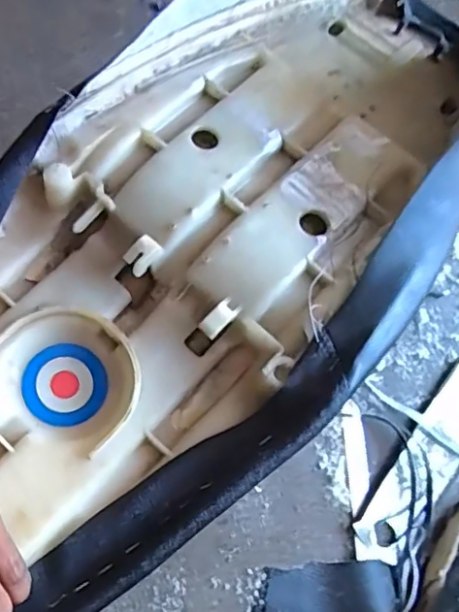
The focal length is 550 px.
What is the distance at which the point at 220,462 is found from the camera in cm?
34.7

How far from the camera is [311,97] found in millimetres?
462

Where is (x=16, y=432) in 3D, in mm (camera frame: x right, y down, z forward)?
(-142, 84, 338)

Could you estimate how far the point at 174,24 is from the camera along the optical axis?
16.90 inches

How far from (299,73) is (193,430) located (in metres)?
0.290

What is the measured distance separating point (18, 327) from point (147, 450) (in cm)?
12.1

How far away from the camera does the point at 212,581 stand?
640 millimetres

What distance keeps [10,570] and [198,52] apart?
1.270 ft

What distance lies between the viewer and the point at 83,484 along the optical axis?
1.072 feet

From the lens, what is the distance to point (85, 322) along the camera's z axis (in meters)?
0.374

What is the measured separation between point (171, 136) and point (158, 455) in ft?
0.755

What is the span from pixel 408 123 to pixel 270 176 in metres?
0.148

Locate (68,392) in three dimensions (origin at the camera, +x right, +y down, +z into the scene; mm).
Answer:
(-113, 61, 363)

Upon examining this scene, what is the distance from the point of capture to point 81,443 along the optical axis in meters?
0.337

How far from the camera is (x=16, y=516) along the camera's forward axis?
30.7 cm

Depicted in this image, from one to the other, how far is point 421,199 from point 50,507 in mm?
302

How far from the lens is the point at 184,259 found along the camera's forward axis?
39.1 cm

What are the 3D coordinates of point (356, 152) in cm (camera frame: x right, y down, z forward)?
(8.2, -10.6, 43.9)

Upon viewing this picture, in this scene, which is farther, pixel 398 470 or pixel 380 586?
pixel 398 470
